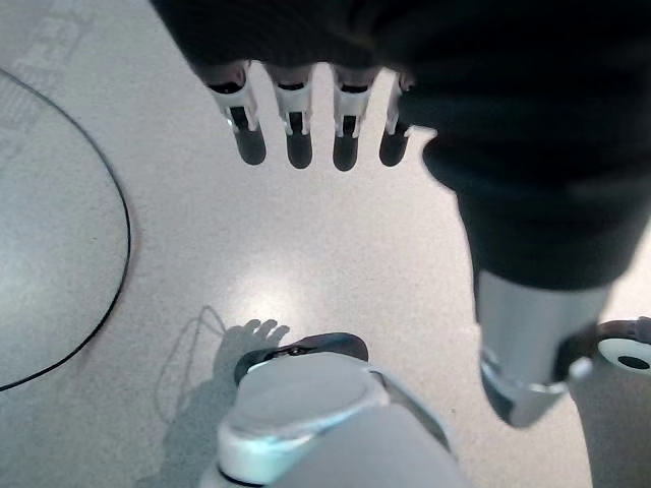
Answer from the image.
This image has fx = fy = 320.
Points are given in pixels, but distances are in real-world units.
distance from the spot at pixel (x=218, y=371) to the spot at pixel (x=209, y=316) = 8.1 centimetres
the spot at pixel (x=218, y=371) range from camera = 45.5 centimetres
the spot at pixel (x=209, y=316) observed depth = 47.8 centimetres
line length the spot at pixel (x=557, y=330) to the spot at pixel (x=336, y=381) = 16.7 centimetres
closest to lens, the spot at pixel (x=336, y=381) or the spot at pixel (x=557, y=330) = the spot at pixel (x=557, y=330)
